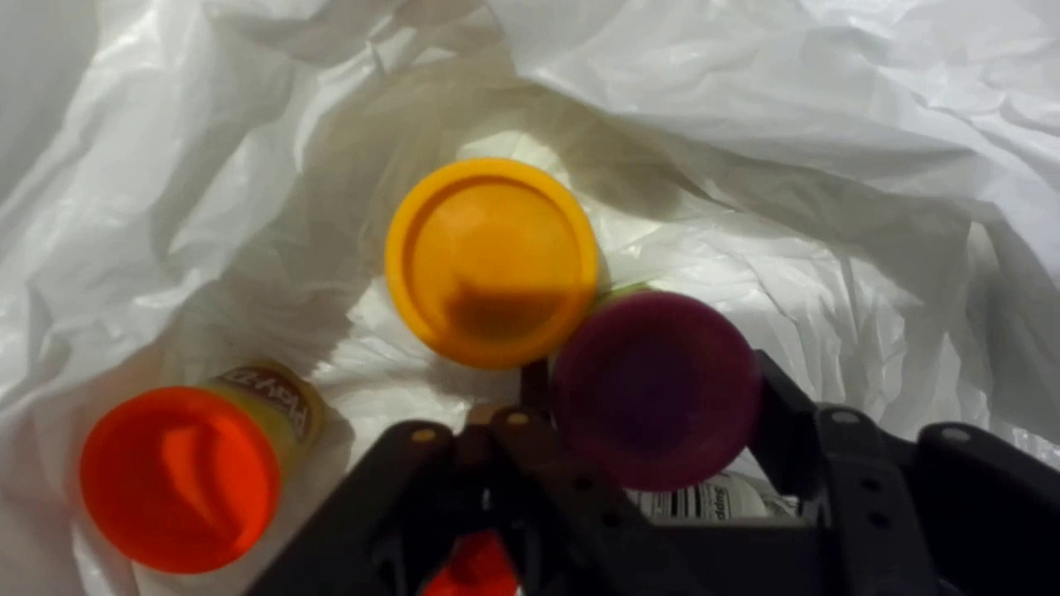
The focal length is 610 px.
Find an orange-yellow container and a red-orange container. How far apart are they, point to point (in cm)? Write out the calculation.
Orange-yellow container: pixel (493, 263), depth: about 14.5 cm
Red-orange container: pixel (181, 481), depth: about 16.4 cm
Offset across the image: about 10.3 cm
Depth offset = 16.4 - 14.5 = 1.9 cm
Straight-line distance = sqrt(offset across the image^2 + depth offset^2) = sqrt(10.3^2 + 1.9^2) = 10.5 cm
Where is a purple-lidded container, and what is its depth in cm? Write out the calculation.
Pixel: (657, 396)
Edge pixels: (575, 333), (742, 449)
Apparent size = sqrt((742 - 575)^2 + (449 - 333)^2) = 203 px
Physical size: about 4.9 cm
Distance from the camera = focal length * physical size / apparent size = 610 * 4.9 / 203 = 14.7 cm
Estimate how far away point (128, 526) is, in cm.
15.8
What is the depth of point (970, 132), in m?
0.122
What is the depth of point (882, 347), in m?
0.187
